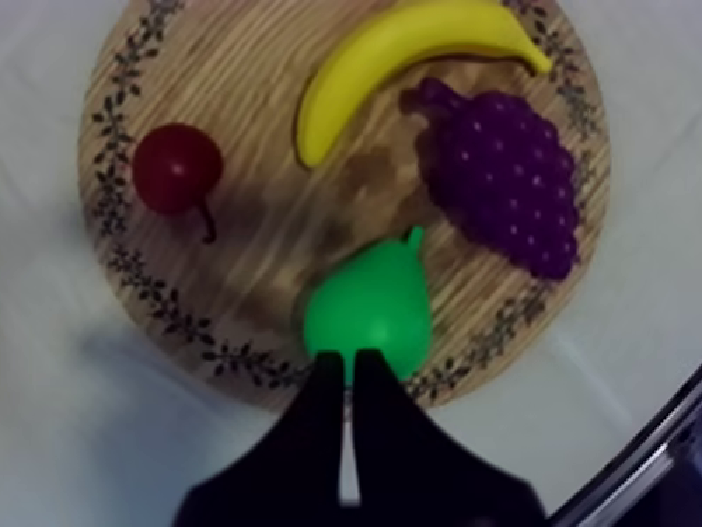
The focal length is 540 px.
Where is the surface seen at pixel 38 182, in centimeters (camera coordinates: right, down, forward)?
(-20.8, -5.4, 31.6)

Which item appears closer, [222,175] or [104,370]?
[222,175]

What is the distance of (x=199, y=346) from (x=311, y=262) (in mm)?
89

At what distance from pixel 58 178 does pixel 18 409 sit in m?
0.174

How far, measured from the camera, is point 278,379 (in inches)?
13.21

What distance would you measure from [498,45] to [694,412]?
32.0 cm

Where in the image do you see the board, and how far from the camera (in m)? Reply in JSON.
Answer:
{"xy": [262, 210], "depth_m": 0.328}

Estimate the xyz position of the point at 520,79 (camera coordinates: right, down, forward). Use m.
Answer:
(0.108, -0.118, 0.320)

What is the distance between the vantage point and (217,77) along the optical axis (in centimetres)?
31.4

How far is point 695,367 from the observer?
1.176 ft

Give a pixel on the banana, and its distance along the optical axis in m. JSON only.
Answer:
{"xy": [409, 56], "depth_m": 0.291}

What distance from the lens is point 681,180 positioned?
34.0cm

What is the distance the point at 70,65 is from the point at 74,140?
53 millimetres

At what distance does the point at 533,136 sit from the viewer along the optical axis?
0.283 m

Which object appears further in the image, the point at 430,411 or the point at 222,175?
the point at 430,411

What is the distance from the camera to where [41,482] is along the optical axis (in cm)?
34.5

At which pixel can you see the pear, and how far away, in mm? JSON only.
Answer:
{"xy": [370, 311], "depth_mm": 283}

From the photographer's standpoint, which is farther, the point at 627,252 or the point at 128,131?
the point at 627,252

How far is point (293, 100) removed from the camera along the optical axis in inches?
12.56

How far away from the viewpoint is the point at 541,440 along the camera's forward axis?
0.357 metres
